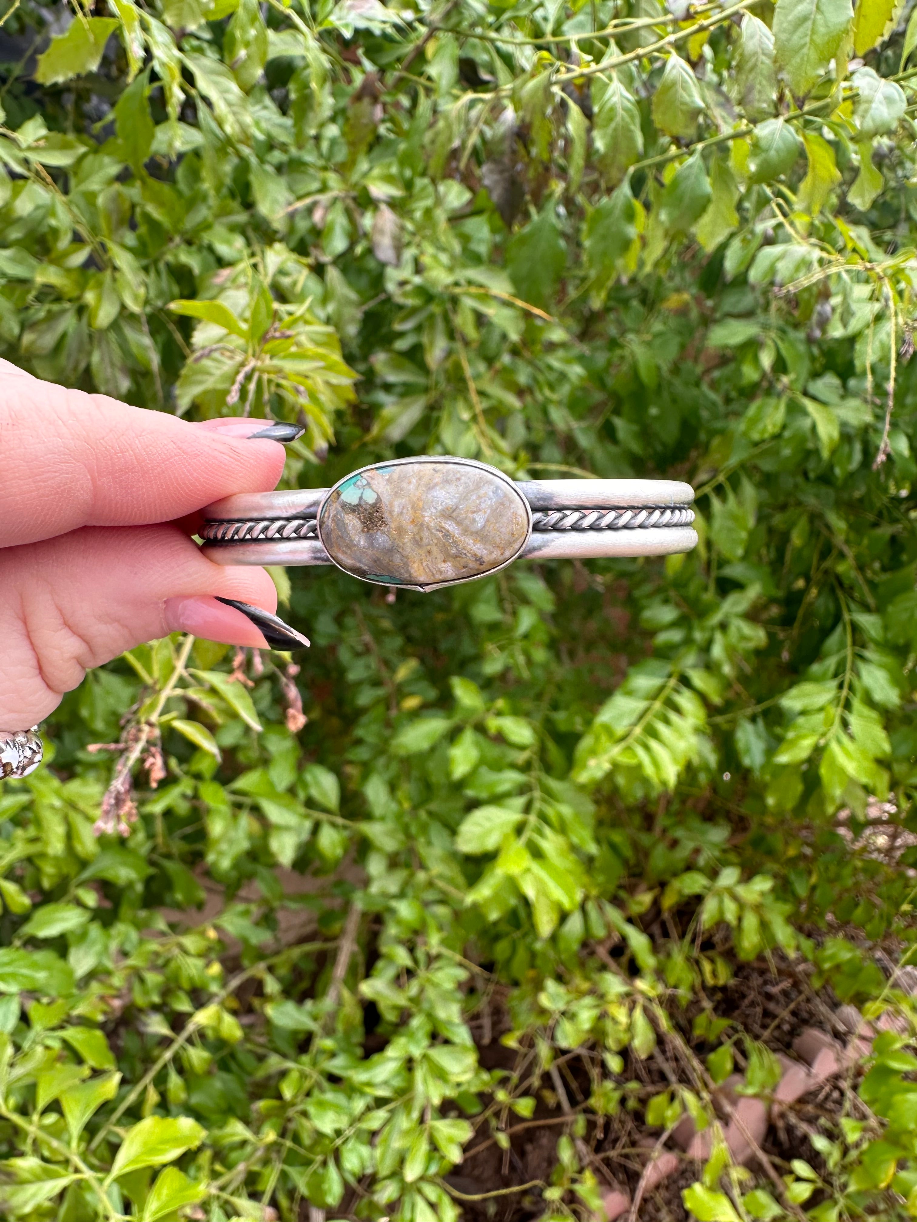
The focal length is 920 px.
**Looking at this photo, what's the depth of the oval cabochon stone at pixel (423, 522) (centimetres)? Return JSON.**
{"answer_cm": 11.4}

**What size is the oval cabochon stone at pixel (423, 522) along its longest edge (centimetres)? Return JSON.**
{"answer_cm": 2.6}

